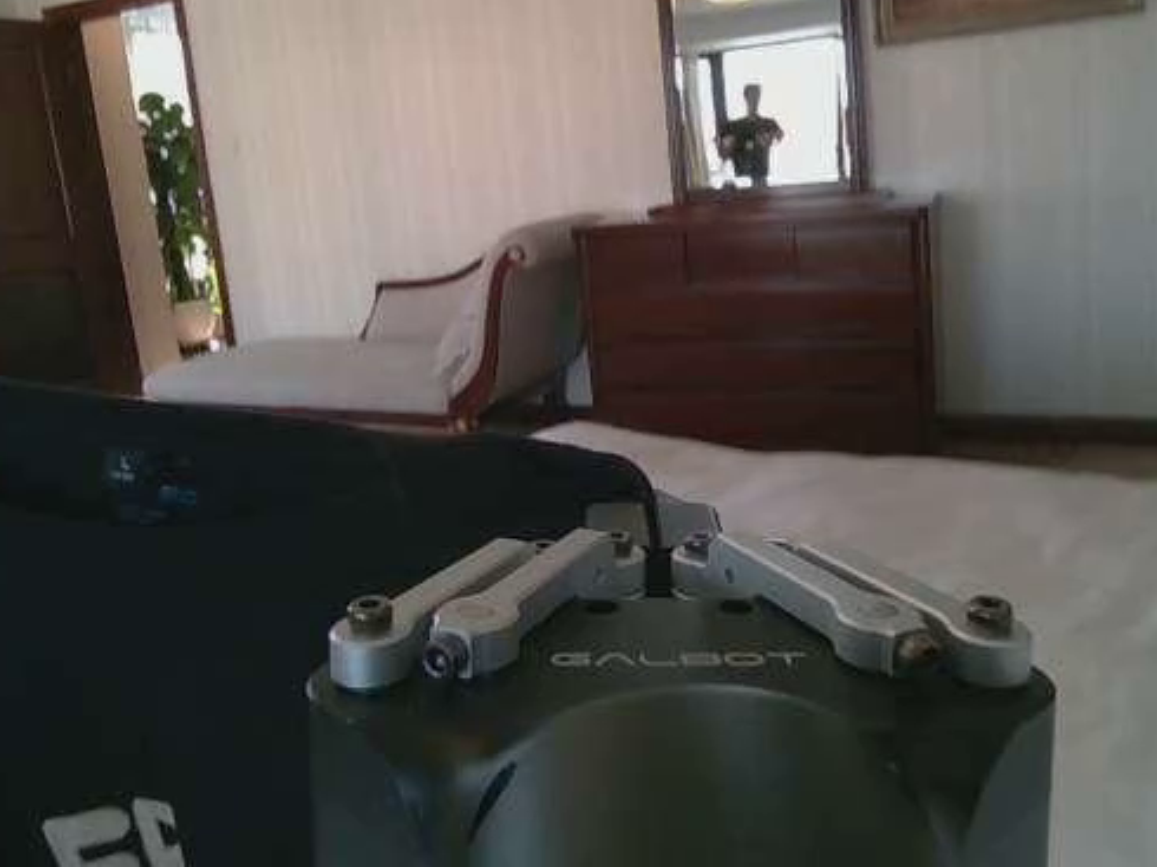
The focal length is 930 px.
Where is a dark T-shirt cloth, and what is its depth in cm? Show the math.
Location: (749, 147)
Edge pixels: (750, 116), (750, 175)
Size in the image = 175 - 116 = 59 px
Physical size ≈ 20.7 cm
Distance = focal length * physical size / size in the image = 930 * 20.7 / 59 = 326.3 cm
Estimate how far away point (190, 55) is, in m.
4.22
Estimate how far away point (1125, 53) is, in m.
2.81
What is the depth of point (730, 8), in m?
3.21
